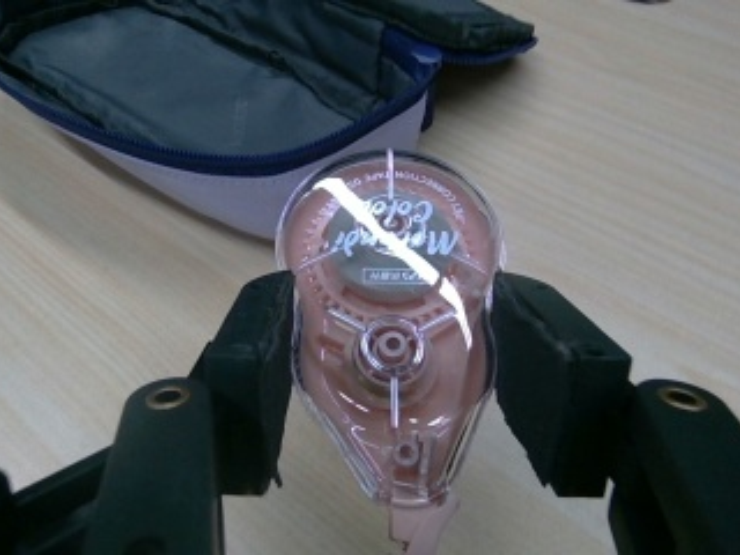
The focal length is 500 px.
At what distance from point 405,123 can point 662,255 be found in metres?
0.117

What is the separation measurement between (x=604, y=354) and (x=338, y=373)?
4.0cm

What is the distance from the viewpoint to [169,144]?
0.216 m

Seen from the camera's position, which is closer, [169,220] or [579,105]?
[169,220]

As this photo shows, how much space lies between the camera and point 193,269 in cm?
19.6

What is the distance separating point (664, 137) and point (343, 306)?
232mm

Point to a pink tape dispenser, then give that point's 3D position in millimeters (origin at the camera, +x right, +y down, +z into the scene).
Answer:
(389,336), at (3, 10, 84)

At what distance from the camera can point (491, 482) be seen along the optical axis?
15.6 cm

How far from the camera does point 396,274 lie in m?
0.087

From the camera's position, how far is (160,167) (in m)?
0.168

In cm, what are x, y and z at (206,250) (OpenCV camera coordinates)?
(-6.6, -1.1, 20.1)

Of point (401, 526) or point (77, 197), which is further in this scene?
point (77, 197)

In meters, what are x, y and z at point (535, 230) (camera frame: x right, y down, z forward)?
(0.069, -0.020, 0.214)

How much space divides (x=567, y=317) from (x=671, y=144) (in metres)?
0.216

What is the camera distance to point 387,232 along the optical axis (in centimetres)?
9.0

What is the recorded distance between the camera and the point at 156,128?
0.223m

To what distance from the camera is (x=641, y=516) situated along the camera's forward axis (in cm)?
6.6

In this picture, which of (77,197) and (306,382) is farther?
(77,197)
